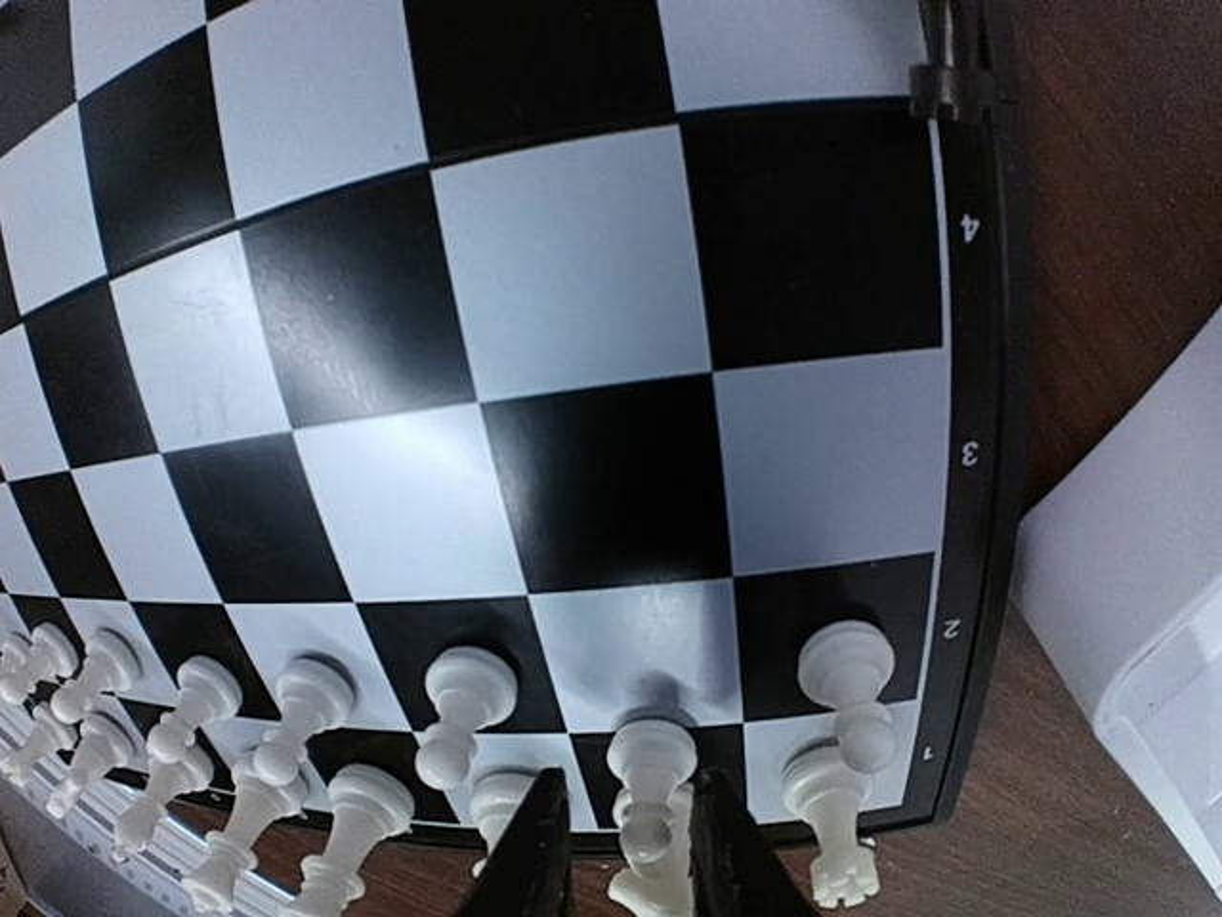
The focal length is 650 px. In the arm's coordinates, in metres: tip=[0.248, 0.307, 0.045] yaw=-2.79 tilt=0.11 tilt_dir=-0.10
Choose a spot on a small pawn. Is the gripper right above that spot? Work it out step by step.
Small pawn: at (468, 682)
Where the gripper would land: (636, 759)
Offset right in the picture ≈ -0.027 m
Offset up in the picture ≈ 0.014 m
Picture right, in the arm's axes = (cos(yaw), sin(yaw)) = (cos(-2.79), sin(-2.79)) = (-0.939, -0.344)
Picture up, in the arm's axes = (-sin(yaw), cos(yaw)) = (0.344, -0.939)
Move = offset right * picture right + offset up * picture up = -0.027 * (-0.939, -0.344) + 0.014 * (0.344, -0.939) = (0.030, -0.004) m
Target = tip + move = (0.248, 0.307) + (0.030, -0.004) = (0.278, 0.303) m
Length of the move = sqrt(0.030^2 + (-0.004)^2) = 0.030 m
Lined up (within 0.02 m)? 0.030 >= 0.02, so no
